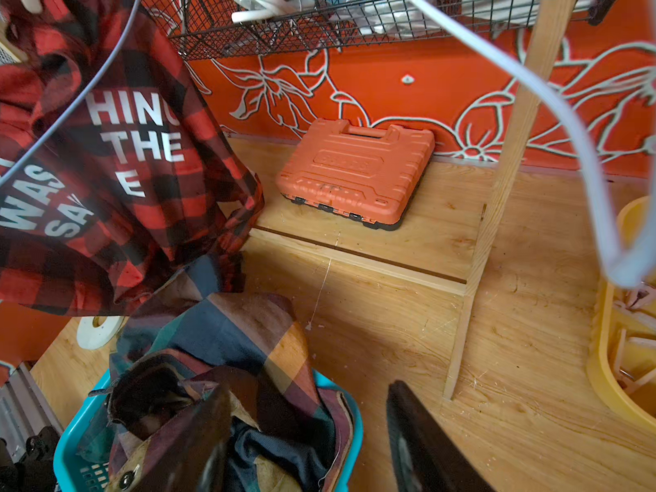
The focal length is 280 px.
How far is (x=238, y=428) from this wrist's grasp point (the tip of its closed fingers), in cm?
23.8

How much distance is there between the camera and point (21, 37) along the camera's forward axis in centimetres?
24.4

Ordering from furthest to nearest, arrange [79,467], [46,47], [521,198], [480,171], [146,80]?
[480,171]
[521,198]
[79,467]
[146,80]
[46,47]

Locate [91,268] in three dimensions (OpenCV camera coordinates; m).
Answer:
(-0.367, 0.033, 0.404)

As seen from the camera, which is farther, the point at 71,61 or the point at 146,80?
the point at 146,80

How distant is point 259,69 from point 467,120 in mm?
439

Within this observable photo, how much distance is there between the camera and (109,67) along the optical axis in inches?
11.01

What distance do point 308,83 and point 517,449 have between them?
632 mm

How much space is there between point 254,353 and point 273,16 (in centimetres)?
34.1

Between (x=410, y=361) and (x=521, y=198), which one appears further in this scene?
(x=521, y=198)

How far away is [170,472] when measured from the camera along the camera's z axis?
5.9 cm

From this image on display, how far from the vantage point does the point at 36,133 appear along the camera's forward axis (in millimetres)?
262

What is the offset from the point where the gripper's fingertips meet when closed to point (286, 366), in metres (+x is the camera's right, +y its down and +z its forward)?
(-0.041, 0.074, 0.207)

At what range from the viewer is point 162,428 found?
26.9 centimetres

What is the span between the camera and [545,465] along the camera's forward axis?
0.308 metres

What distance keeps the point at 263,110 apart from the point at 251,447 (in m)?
0.673

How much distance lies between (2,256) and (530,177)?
75.0 centimetres

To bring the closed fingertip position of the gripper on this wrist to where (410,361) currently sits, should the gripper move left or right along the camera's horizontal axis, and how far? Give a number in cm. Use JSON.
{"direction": "right", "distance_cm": 11.6}

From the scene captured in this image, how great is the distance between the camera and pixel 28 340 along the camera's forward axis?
0.598m

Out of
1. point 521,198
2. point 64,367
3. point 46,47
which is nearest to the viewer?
point 46,47

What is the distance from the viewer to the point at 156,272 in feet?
1.446

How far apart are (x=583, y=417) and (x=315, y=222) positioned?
438 millimetres

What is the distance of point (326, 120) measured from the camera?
605 millimetres

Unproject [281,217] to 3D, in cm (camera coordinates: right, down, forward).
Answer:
(-10.2, -5.7, 58.4)

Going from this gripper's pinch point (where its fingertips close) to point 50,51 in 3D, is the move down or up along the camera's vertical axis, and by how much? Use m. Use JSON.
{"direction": "up", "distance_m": 0.221}

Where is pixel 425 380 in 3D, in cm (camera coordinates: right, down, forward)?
(12.6, 16.3, 37.2)

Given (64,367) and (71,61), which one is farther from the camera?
(64,367)
